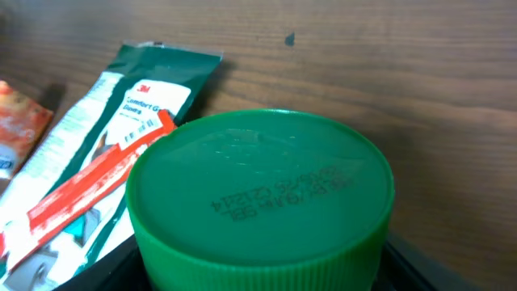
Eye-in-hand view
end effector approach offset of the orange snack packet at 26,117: 15 centimetres
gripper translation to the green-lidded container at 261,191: 0 centimetres right / 3 centimetres up / 2 centimetres back
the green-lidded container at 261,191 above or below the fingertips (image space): above
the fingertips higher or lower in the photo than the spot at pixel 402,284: higher
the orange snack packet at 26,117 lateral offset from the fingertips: 21 centimetres left
